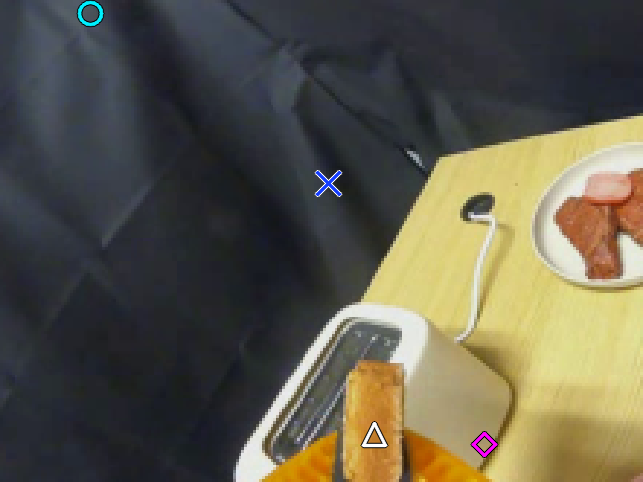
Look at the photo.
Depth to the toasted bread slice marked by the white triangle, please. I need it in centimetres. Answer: The camera is 12.4 cm from the toasted bread slice marked by the white triangle.
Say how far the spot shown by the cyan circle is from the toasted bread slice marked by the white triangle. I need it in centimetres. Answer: It comes to 107.4 cm.
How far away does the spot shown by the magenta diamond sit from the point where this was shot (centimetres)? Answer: Somewhere near 35.1 cm.
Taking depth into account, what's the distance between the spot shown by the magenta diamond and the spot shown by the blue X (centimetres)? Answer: Straight line: 76.4 cm.
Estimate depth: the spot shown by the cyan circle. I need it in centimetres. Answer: 81.5 cm, roughly.
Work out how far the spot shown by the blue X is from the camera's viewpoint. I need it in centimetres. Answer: 102.0 cm from the camera.
